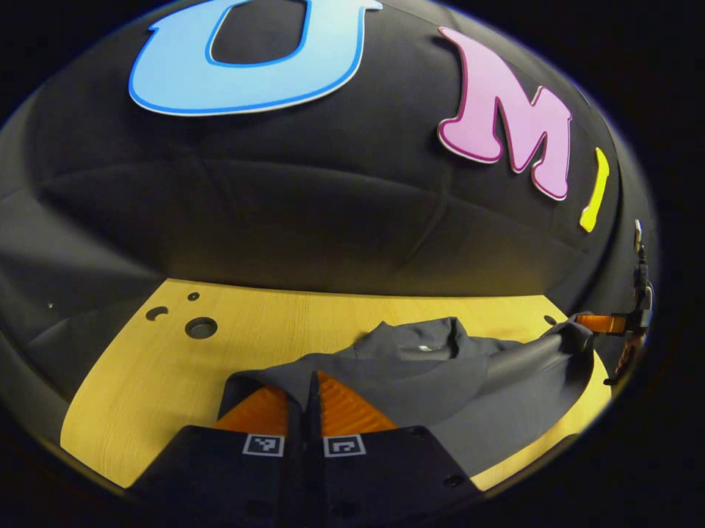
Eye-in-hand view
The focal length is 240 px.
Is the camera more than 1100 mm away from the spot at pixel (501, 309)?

no

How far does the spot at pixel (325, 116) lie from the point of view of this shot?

212 mm

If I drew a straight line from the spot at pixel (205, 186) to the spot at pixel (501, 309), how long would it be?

654 mm

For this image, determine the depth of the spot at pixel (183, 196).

243 mm

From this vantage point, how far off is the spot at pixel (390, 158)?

261 mm

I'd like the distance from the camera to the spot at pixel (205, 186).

242 mm

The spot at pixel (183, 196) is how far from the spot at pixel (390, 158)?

275 mm

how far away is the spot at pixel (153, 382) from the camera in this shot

182 mm

